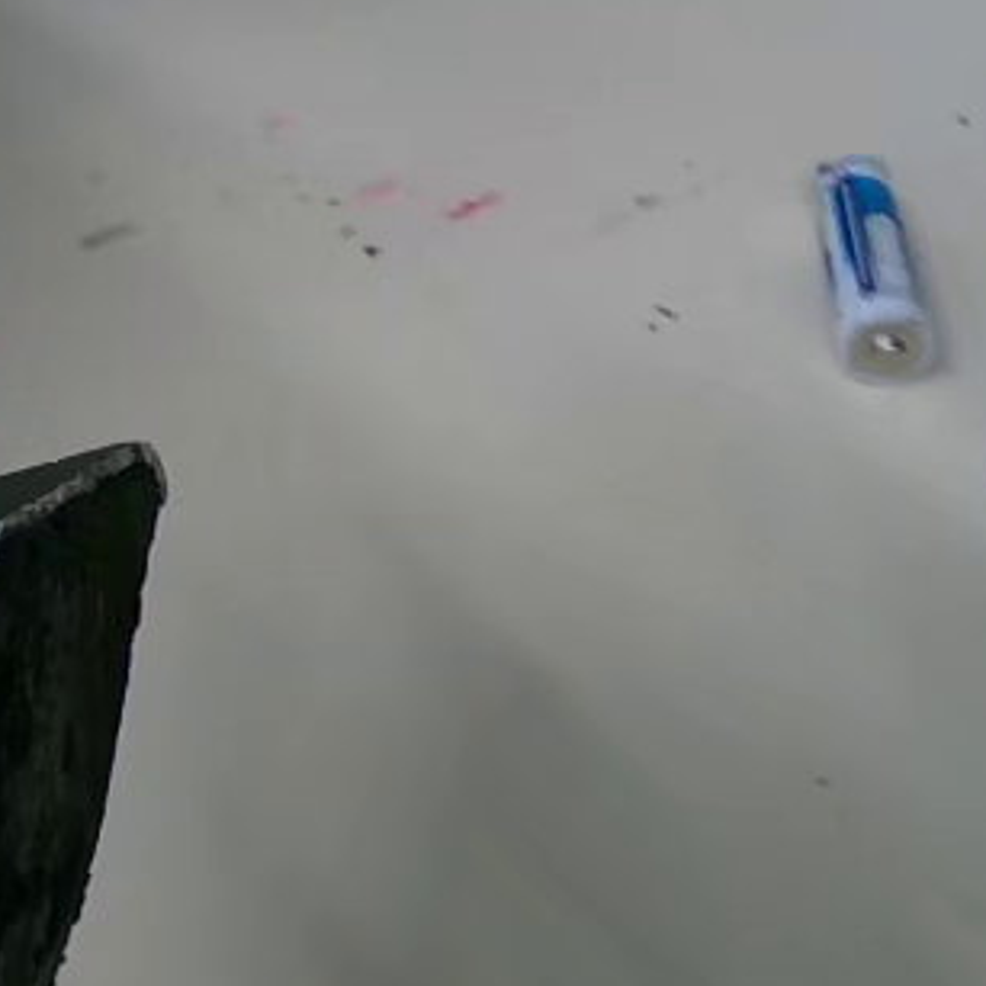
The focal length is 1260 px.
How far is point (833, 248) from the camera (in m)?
0.199
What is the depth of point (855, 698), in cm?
13.8
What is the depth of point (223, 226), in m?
0.225
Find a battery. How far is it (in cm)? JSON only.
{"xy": [875, 268], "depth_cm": 19.2}
